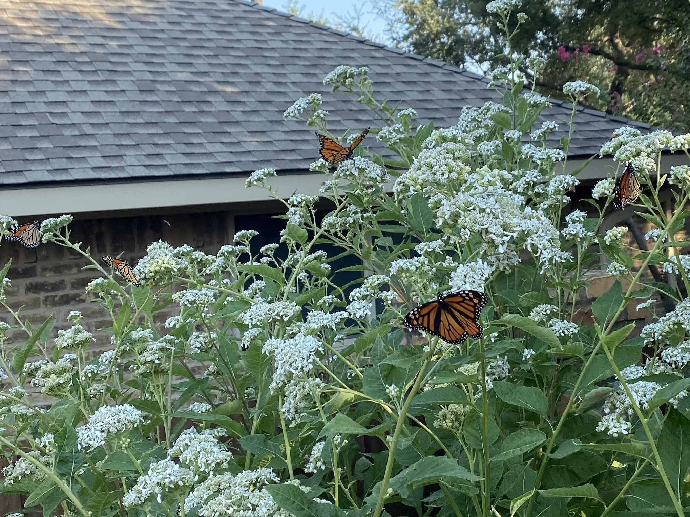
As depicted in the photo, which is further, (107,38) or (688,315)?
(107,38)

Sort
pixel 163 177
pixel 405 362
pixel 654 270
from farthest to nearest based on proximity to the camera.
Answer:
pixel 654 270 > pixel 163 177 > pixel 405 362

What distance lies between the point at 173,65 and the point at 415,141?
6342 mm

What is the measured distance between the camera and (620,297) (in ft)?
6.21

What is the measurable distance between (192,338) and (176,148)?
478 cm

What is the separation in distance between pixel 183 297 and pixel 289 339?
57 centimetres

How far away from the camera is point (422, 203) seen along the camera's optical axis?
7.26ft

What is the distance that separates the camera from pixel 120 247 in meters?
6.77

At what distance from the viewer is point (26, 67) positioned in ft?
26.1

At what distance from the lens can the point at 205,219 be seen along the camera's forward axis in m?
7.05

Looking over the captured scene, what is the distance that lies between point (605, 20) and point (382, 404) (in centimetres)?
1786

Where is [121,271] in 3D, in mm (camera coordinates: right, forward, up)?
(-826, 3110, -46)

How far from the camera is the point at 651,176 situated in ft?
24.2

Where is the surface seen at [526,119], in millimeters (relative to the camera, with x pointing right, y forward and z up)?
(652, 2897, 499)

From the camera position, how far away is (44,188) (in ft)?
19.9

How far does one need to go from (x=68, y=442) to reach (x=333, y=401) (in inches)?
24.8

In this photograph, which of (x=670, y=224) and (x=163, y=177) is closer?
(x=670, y=224)

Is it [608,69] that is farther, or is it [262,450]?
[608,69]

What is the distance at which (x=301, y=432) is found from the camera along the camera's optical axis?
1.89 metres

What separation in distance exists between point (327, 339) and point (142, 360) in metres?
0.57

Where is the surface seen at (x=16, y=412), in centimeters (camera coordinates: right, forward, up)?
(-81, 209, -38)

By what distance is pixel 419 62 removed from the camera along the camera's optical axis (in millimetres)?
9746

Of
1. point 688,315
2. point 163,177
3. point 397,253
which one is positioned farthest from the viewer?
point 163,177
